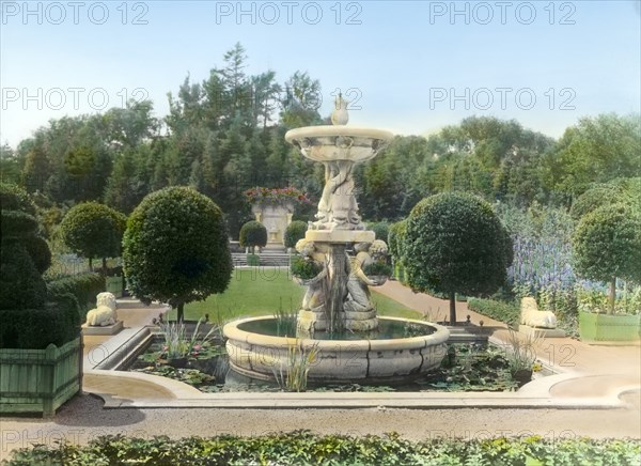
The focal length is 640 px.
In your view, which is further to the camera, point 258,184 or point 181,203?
point 258,184

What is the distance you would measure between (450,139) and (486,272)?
3977cm

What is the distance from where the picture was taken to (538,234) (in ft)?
70.0

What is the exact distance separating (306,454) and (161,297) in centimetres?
913

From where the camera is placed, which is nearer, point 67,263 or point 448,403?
point 448,403

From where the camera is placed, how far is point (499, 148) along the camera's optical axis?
4631cm

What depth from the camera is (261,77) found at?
52875 millimetres

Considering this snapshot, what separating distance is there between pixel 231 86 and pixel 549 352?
4494 centimetres

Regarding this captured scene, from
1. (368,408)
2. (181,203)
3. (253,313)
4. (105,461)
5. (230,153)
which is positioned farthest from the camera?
(230,153)

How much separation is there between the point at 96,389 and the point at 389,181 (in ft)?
123

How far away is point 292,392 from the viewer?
7.48 m

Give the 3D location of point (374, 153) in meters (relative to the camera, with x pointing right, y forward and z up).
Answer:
(0.83, 9.89, 1.23)

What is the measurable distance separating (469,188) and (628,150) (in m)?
11.0

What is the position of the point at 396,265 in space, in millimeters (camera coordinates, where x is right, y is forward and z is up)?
(3204, 26906, -1367)

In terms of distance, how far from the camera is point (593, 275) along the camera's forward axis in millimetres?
12680

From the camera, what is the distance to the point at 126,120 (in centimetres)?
5100

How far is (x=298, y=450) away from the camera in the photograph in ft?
16.1

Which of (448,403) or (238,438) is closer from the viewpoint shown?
(238,438)

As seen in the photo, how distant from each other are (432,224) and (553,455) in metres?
9.81

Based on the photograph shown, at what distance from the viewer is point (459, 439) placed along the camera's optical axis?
524 centimetres

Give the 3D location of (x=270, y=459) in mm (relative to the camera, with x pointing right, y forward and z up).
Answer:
(-376, 4855, -1710)

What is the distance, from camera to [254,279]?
2516 centimetres

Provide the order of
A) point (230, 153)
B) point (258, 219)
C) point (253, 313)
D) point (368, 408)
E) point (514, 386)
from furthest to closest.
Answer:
point (230, 153) → point (258, 219) → point (253, 313) → point (514, 386) → point (368, 408)
